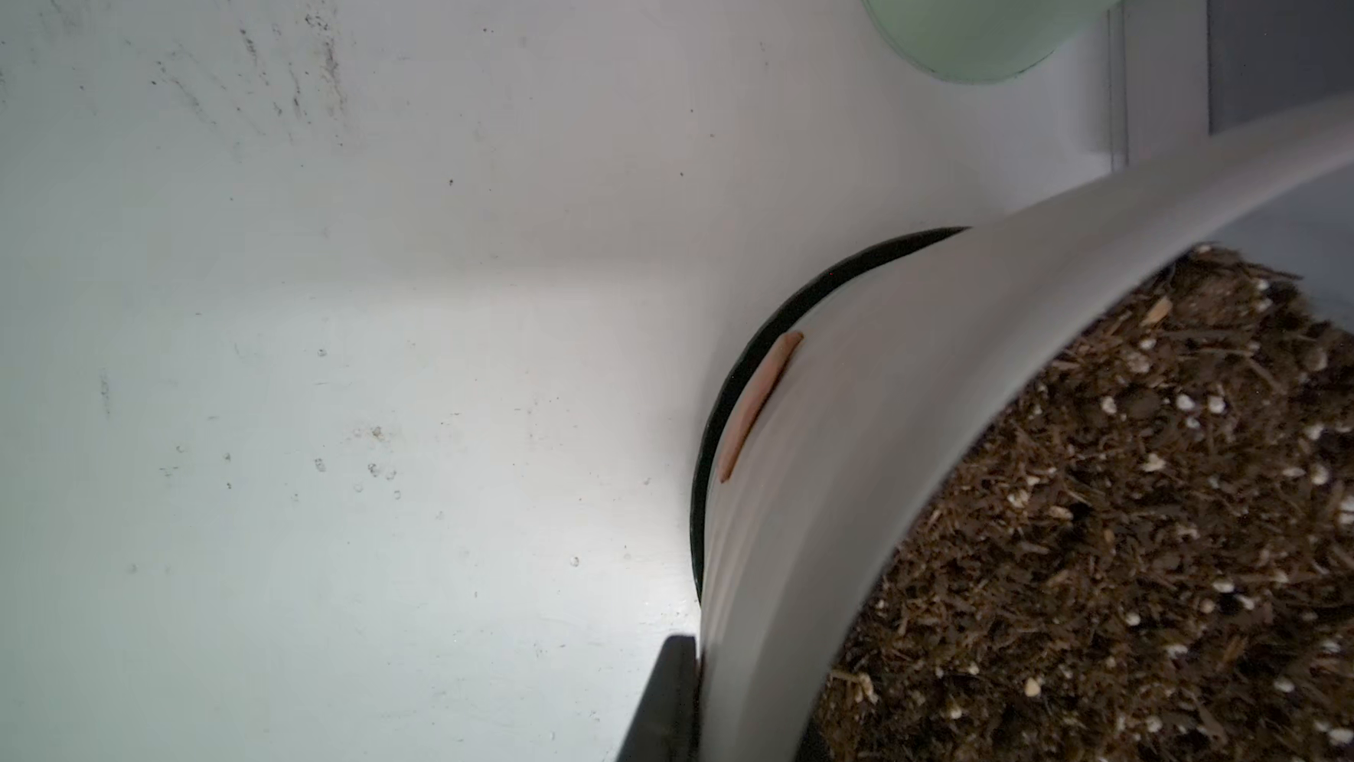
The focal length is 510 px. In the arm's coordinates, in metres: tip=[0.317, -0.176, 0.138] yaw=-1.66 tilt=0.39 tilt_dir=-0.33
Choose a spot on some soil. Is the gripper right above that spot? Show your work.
Soil: pixel (1145, 642)
Going straight down, the gripper lands at: (698, 463)
Error right in the picture ≈ 0.131 m
Error up in the picture ≈ -0.034 m
Picture right, in the arm's axes = (cos(yaw), sin(yaw)) = (cos(-1.66), sin(-1.66)) = (-0.089, -0.996)
Picture up, in the arm's axes = (-sin(yaw), cos(yaw)) = (0.996, -0.089)
Move = error right · picture right + error up · picture up = 0.131 · (-0.089, -0.996) + (-0.034) · (0.996, -0.089) = (-0.046, -0.127) m
New position = tip + move = (0.317, -0.176) + (-0.046, -0.127) = (0.271, -0.303) m
Length of the move = √((-0.046)² + (-0.127)²) = 0.135 m
Lined up (within 0.02 m)? 0.135 ≥ 0.02, so no
